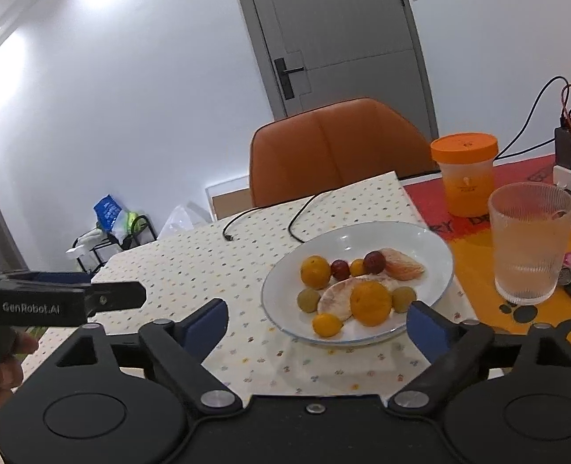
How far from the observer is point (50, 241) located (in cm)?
220.2

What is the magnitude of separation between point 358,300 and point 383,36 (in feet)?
5.444

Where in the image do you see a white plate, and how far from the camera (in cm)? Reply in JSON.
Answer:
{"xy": [430, 243], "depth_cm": 33.6}

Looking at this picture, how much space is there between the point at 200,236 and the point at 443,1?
127.6 centimetres

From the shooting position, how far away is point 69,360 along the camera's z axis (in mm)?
72

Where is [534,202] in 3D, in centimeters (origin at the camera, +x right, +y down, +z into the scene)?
(24.1, -2.8, 25.3)

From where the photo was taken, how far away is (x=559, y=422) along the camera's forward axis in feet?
0.119

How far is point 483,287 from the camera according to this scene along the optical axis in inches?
11.54

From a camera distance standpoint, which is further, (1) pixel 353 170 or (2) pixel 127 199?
(2) pixel 127 199

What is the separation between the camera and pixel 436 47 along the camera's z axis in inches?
49.77

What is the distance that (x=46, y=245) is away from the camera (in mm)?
2229

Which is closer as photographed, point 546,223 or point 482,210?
point 546,223

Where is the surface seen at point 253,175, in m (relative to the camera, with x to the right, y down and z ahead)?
(-0.071, -0.125, 0.726)

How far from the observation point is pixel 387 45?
1482 millimetres

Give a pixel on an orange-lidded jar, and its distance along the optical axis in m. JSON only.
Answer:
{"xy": [468, 174], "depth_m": 0.387}

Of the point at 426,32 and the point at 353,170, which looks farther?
the point at 426,32

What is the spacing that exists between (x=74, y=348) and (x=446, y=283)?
28.0cm

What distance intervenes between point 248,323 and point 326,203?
306 millimetres

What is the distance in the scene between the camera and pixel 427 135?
166.7 centimetres
